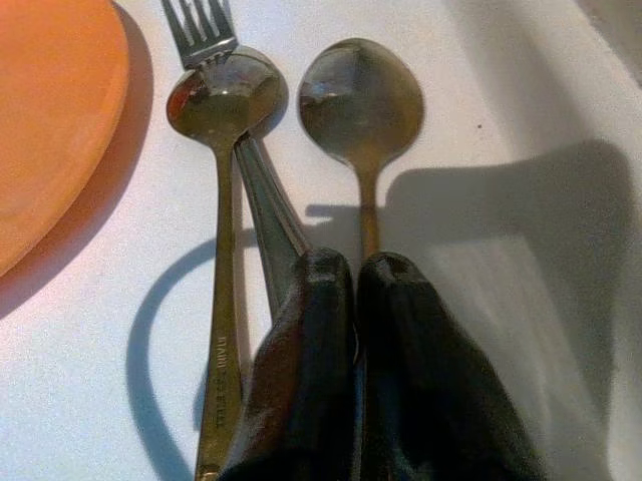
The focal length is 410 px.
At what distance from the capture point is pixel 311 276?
3.51 inches

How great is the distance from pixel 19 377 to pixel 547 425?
13.3 cm

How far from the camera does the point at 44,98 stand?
15.2 centimetres

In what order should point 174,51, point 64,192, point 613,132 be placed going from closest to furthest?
1. point 613,132
2. point 64,192
3. point 174,51

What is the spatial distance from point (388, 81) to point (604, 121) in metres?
0.065

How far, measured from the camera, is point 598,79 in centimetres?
10.3

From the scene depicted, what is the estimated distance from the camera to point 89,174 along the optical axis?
131 millimetres

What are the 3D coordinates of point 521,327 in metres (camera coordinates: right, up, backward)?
(0.050, -0.023, -0.101)

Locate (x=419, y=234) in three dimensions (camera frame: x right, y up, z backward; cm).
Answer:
(2.8, 0.0, -11.5)

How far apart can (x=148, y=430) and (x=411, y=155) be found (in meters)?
0.104

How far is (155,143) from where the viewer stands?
144mm

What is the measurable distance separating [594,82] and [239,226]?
10.4 centimetres

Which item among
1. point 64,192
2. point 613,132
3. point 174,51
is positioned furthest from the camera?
point 174,51

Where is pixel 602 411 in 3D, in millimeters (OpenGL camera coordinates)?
(62, -39, -89)

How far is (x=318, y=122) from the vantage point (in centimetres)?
13.5

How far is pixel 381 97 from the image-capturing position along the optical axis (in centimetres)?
13.4

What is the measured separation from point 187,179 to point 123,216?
0.023 metres

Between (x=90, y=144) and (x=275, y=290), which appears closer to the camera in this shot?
(x=275, y=290)

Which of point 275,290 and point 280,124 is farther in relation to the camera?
point 280,124

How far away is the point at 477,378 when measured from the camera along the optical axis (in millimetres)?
62

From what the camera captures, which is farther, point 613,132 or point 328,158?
point 328,158

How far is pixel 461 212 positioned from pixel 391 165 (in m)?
0.026

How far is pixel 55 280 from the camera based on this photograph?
12.1cm
